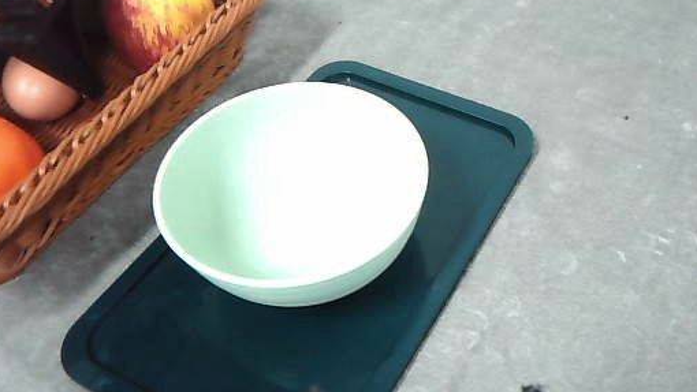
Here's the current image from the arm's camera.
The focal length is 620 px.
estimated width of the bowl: 13.2cm.
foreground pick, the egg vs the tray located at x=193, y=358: The tray.
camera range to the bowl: 35.8cm.
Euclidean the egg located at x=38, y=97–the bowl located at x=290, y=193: 17.3cm.
